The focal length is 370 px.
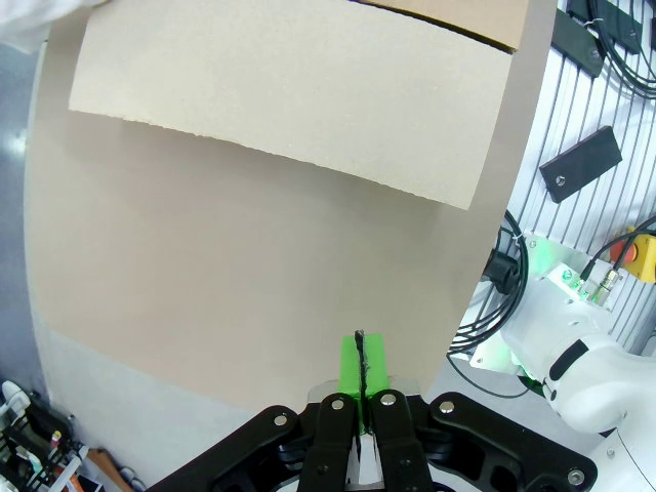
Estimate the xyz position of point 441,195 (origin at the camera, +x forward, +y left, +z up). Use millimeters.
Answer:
(233, -76, 35)

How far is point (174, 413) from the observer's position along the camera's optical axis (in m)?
1.611

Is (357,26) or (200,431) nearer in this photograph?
(357,26)

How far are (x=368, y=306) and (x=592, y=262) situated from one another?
359 millimetres

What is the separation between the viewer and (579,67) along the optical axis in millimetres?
413

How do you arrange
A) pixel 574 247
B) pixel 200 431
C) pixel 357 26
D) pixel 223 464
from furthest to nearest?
pixel 200 431
pixel 574 247
pixel 357 26
pixel 223 464

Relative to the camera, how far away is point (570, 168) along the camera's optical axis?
1.484 ft

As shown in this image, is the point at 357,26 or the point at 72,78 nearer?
the point at 357,26

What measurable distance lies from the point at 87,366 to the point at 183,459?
0.736 metres

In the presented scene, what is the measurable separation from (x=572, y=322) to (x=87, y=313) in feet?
2.174

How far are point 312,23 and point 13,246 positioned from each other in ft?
6.824

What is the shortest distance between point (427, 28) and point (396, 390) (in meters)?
0.224

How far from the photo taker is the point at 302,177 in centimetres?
36.6

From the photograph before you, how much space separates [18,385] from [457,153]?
115.80 inches

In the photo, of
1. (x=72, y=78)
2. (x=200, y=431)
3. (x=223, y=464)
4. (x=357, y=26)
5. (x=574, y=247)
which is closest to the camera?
(x=223, y=464)

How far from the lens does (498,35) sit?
21.6cm

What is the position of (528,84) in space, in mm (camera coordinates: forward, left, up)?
(313, -207, 168)

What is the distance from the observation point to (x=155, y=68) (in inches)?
9.25

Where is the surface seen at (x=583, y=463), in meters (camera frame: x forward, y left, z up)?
(0.064, -0.064, -0.053)

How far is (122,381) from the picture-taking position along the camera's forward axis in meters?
1.598

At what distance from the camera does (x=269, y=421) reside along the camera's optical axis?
100 millimetres

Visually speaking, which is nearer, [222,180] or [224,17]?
[224,17]

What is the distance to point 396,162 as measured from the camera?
233 mm
